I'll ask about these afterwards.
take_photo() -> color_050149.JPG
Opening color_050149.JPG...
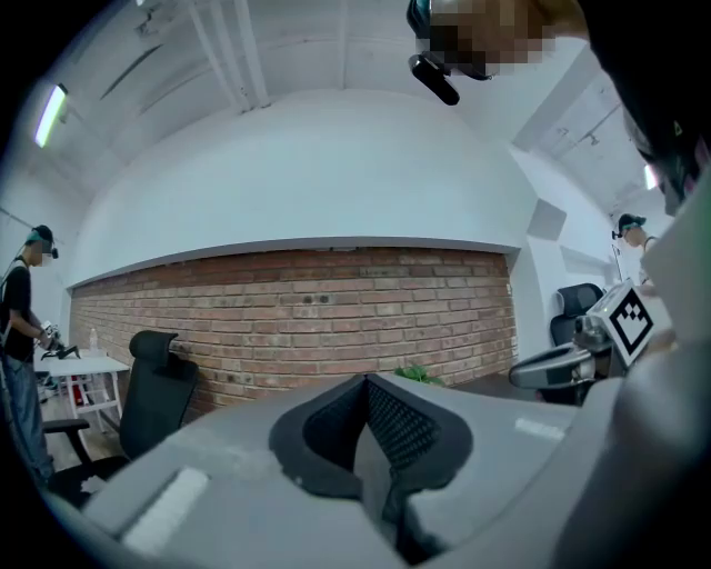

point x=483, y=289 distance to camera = 0.76 metres
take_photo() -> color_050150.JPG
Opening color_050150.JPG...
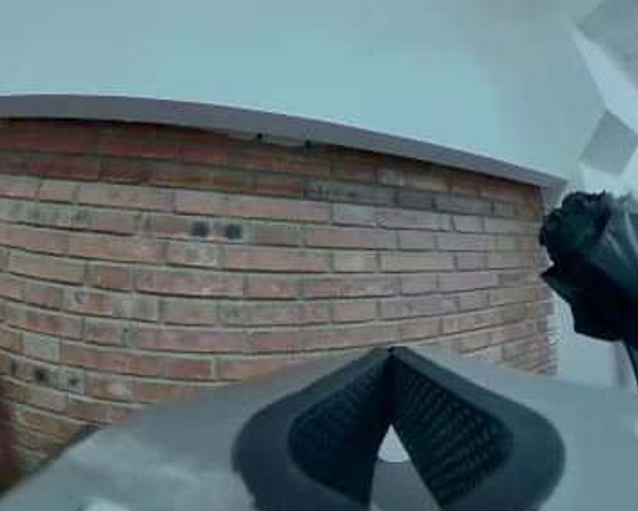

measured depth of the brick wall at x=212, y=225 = 0.59 metres
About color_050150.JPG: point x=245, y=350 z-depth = 0.59 metres
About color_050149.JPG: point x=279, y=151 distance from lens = 0.71 metres
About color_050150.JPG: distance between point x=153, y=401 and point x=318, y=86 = 0.75 metres
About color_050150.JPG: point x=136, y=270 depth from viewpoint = 0.55 metres
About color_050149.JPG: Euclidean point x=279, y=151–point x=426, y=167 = 0.79 metres
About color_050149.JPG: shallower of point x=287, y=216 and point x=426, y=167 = point x=287, y=216
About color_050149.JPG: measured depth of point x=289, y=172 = 0.68 metres
